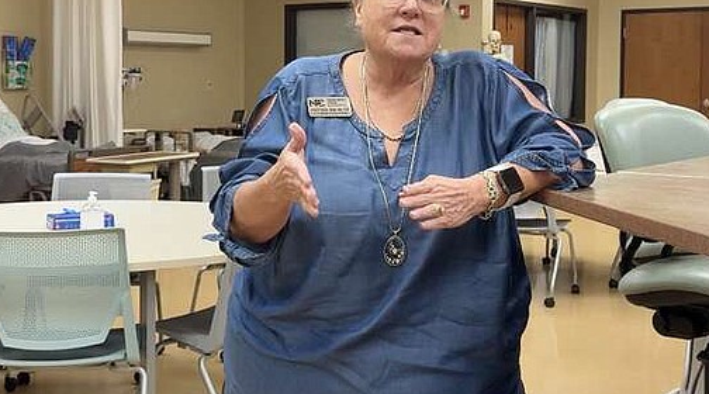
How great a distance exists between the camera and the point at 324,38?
39.2 feet

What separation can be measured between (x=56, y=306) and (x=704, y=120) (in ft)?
6.78

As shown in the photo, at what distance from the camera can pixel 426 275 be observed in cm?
183

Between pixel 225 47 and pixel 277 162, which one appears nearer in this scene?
pixel 277 162

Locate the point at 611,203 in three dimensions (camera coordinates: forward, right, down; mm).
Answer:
(1707, 372, 9)

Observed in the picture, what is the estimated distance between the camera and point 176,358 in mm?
5181

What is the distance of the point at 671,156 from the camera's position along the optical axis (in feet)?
11.5

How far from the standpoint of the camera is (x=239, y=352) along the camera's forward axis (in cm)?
201

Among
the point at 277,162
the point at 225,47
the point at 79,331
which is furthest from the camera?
the point at 225,47

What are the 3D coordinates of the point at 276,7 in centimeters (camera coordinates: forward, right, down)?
(1213, -82, -200)

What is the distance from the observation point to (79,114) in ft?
31.4

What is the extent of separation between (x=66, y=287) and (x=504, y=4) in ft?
28.6

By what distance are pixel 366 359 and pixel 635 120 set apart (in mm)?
1906

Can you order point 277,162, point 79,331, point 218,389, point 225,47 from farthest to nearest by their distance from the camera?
point 225,47
point 218,389
point 79,331
point 277,162

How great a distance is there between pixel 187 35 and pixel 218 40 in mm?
616

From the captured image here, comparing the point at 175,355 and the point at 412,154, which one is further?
the point at 175,355

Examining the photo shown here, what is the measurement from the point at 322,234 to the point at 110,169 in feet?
21.0

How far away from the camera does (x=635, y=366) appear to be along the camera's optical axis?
5.08 metres

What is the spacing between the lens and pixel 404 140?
75.2 inches

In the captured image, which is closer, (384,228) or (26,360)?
(384,228)

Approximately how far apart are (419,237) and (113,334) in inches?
80.0

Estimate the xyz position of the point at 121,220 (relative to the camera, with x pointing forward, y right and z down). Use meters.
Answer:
(4.40, -0.90, 0.09)

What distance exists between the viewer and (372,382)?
186cm
